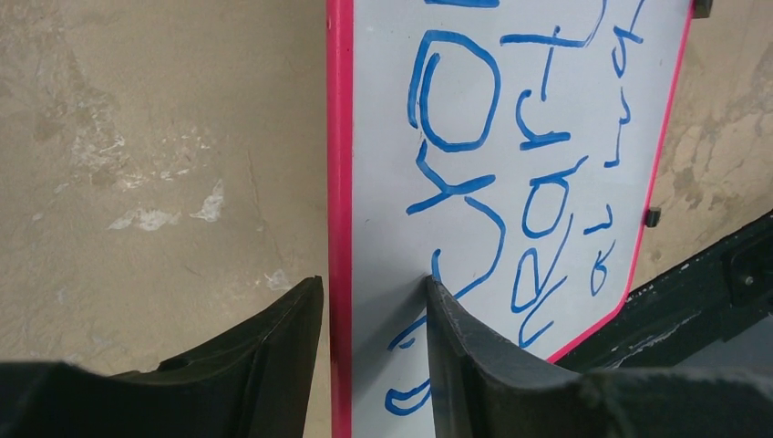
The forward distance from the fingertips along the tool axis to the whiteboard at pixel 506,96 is 6 cm.
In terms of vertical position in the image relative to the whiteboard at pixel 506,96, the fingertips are further down.
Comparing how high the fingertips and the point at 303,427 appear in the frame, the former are higher.
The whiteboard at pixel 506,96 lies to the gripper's right.
